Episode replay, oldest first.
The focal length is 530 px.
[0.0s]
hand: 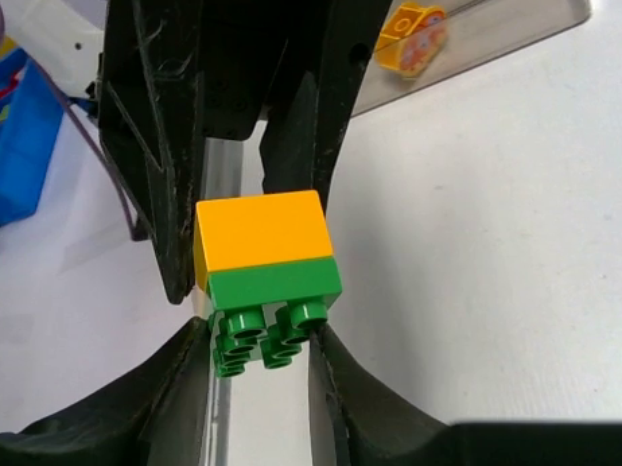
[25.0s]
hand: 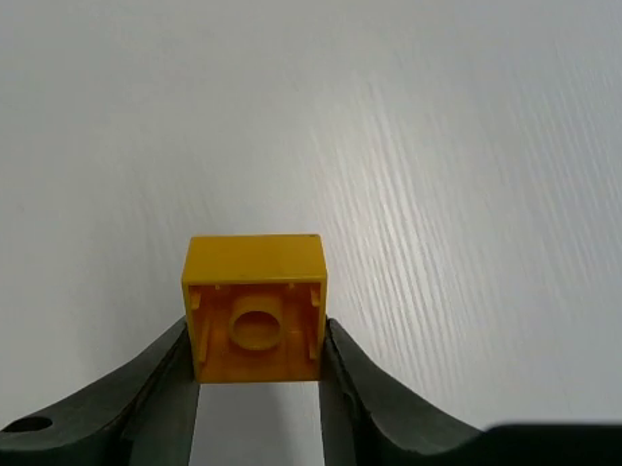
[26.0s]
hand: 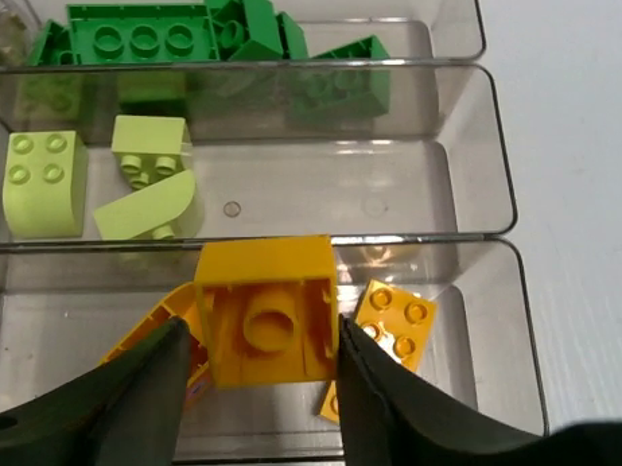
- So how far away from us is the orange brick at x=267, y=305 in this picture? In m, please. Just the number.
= 0.120
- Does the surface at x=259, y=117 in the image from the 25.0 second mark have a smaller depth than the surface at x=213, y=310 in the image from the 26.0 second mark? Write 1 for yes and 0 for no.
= 0
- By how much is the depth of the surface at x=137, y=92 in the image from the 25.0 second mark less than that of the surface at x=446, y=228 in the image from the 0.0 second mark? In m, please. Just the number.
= 0.122
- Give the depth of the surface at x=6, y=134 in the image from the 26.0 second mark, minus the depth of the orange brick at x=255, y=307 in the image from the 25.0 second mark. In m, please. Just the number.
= 0.127
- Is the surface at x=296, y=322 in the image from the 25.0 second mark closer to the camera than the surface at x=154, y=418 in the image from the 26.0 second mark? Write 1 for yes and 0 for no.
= 0
